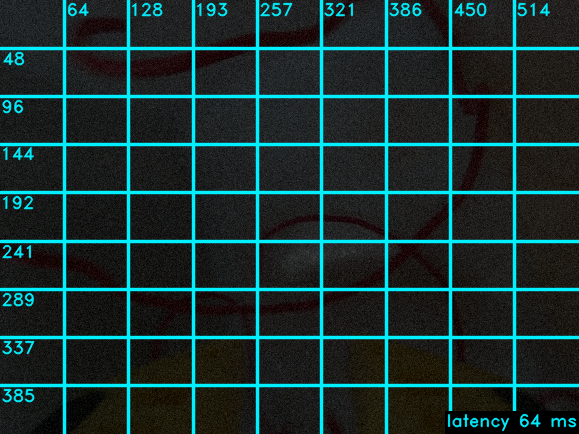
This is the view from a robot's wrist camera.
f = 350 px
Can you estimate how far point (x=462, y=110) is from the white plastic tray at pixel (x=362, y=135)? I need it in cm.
About 2.9cm
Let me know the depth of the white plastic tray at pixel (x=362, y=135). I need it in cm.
About 10.9cm
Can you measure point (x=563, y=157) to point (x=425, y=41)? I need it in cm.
About 4.9cm
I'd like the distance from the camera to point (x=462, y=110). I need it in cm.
About 9.8cm
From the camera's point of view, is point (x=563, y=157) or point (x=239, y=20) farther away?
Point (x=239, y=20)
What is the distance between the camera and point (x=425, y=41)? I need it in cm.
About 10.1cm
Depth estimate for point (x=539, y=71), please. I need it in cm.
About 9.1cm
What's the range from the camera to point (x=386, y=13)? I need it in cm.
About 10.5cm
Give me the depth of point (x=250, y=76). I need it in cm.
About 12.3cm
